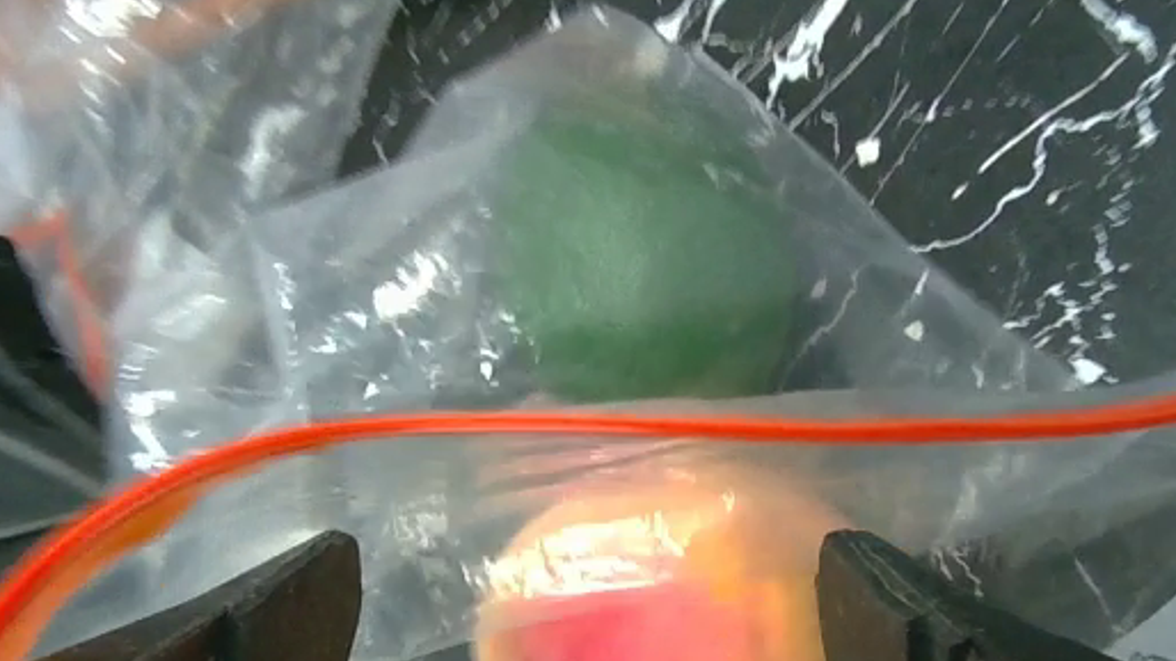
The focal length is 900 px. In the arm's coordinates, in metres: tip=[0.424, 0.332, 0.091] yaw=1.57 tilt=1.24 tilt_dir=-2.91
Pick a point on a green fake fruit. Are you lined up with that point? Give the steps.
Green fake fruit: pixel (644, 266)
Where the gripper would land if lowered straight down: (673, 568)
Gap right in the picture ≈ -0.003 m
Gap up in the picture ≈ 0.063 m
Picture right, in the arm's axes = (cos(yaw), sin(yaw)) = (cos(1.57), sin(1.57)) = (0.001, 1.000)
Picture up, in the arm's axes = (-sin(yaw), cos(yaw)) = (-1.000, 0.001)
Move = gap right * picture right + gap up * picture up = -0.003 * (0.001, 1.000) + 0.063 * (-1.000, 0.001) = (-0.063, -0.003) m
Target = tip + move = (0.424, 0.332) + (-0.063, -0.003) = (0.361, 0.329) m
Length of the move = sqrt((-0.063)^2 + (-0.003)^2) = 0.063 m
Lined up (within 0.02 m)? 0.063 >= 0.02, so no
